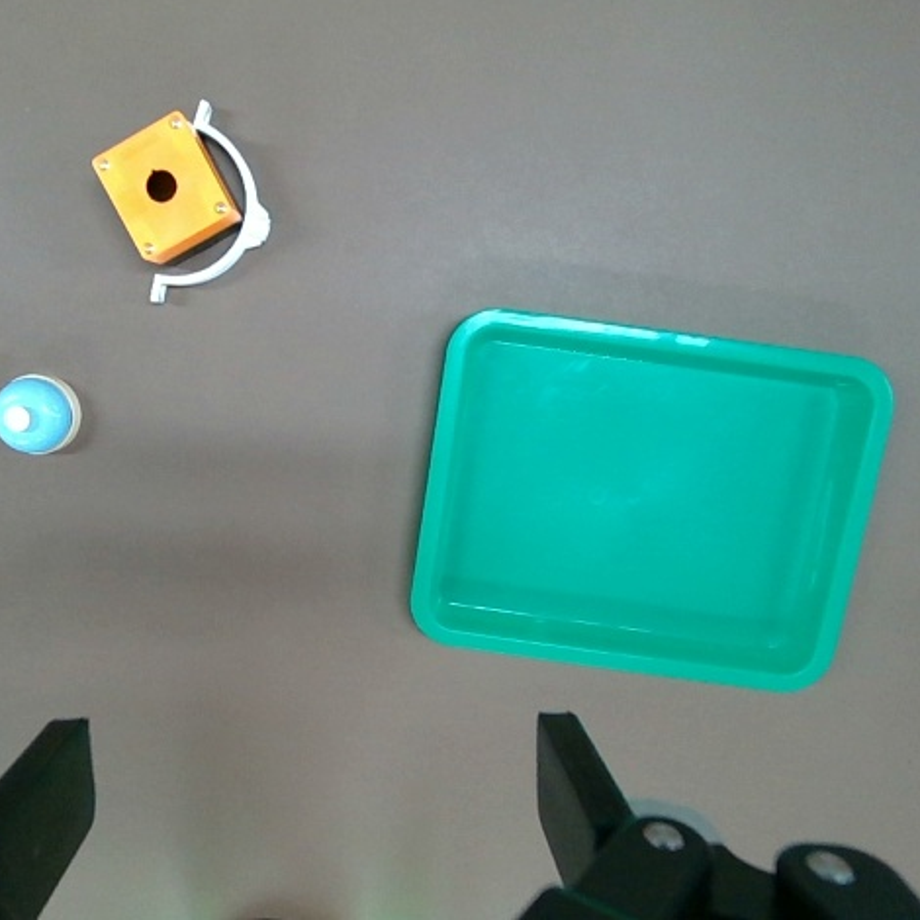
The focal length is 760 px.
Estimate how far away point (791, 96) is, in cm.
54.6
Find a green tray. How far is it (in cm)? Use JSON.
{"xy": [648, 498], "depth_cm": 59.4}
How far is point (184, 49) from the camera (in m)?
0.56
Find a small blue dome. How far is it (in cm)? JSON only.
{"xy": [36, 412], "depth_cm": 57.0}
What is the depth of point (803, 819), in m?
0.63
